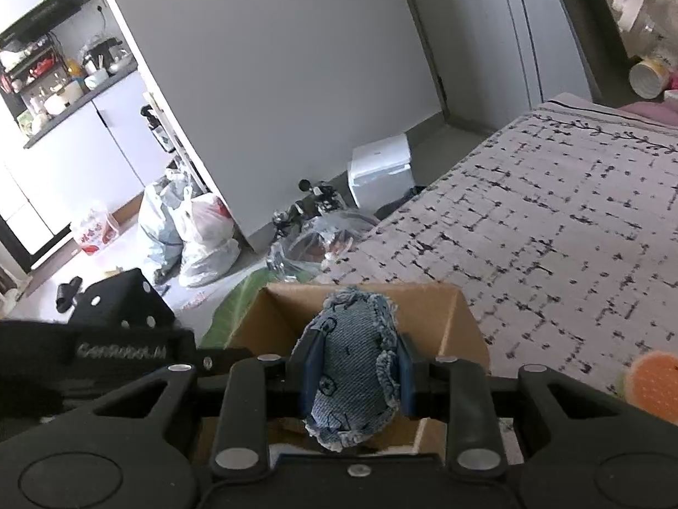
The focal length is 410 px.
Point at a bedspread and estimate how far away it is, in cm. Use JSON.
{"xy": [594, 234], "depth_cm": 33.0}
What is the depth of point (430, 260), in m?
0.392
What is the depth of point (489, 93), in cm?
133.2
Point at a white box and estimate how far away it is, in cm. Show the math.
Location: (379, 175)
Edge pixels: (348, 184), (410, 165)
Size in the image = √((410 - 348)² + (184 - 165)²) = 65 px
Physical size ≈ 20.2 cm
Distance = focal length × physical size / size in the image = 410 × 20.2 / 65 = 127.4 cm
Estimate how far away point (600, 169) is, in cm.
38.0
